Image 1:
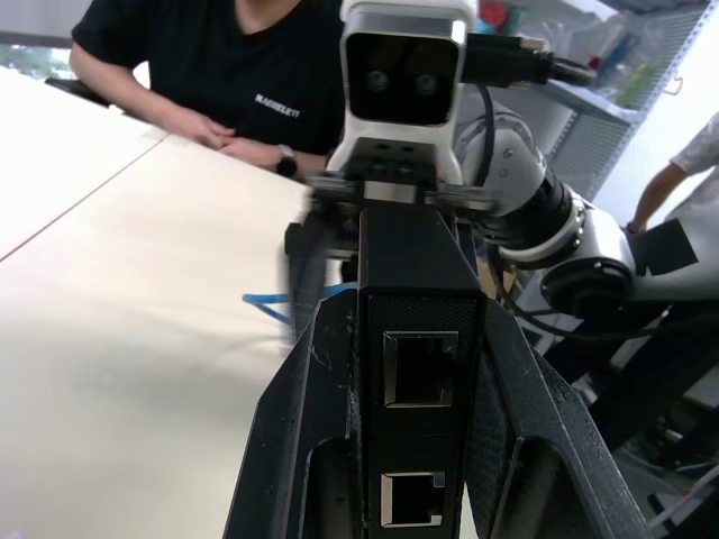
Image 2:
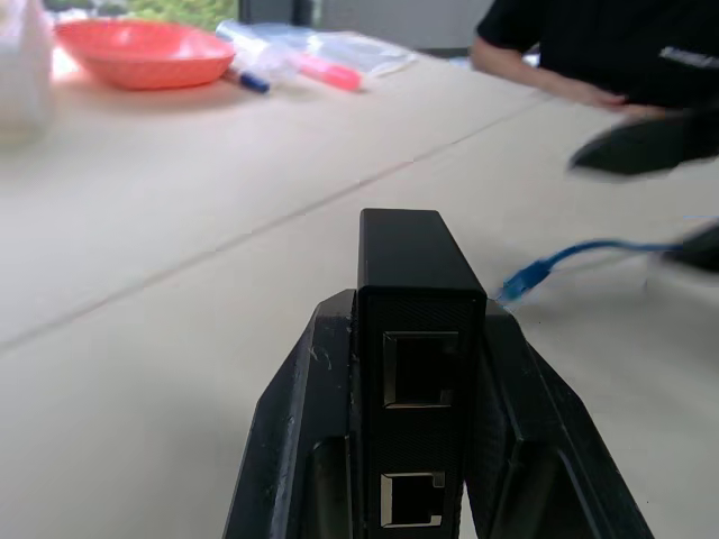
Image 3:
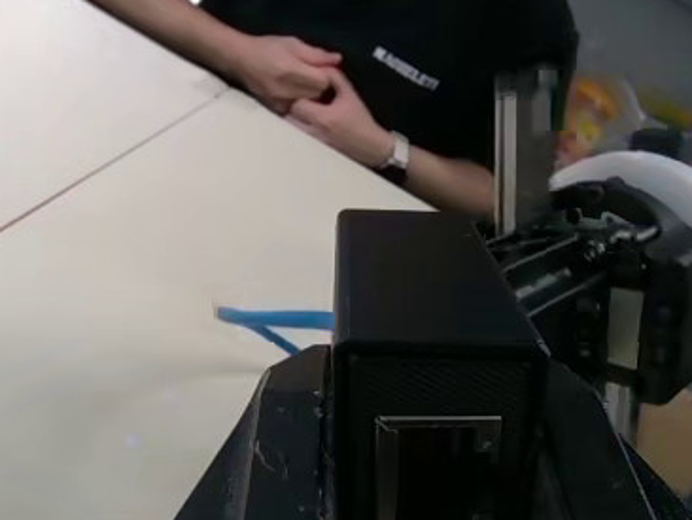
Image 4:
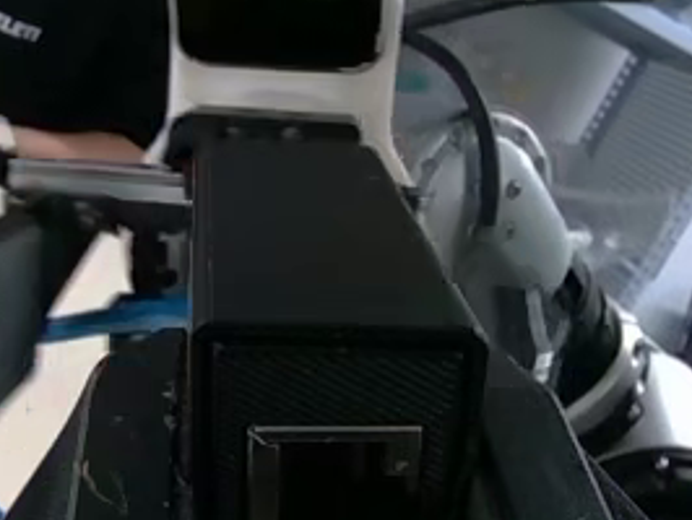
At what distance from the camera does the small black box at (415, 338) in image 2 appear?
7.0 centimetres
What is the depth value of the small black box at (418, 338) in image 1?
7.3 centimetres
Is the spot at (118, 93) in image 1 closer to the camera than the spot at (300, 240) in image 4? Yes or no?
no
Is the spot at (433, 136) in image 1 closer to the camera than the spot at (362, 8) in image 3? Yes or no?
yes
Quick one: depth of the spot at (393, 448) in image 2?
7.6 centimetres
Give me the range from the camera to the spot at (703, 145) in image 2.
20.4 centimetres
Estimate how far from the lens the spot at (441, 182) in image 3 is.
84.8 centimetres
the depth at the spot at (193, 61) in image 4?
19.4 centimetres
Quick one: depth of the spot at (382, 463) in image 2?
7.7 centimetres
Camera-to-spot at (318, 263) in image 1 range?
16.8 centimetres
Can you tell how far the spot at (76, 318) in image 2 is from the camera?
17.8 centimetres
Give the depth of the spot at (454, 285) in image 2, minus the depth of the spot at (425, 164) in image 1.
-10.0 centimetres
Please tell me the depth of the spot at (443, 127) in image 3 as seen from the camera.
86.7 centimetres
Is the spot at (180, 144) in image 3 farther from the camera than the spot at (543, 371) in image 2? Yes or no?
yes
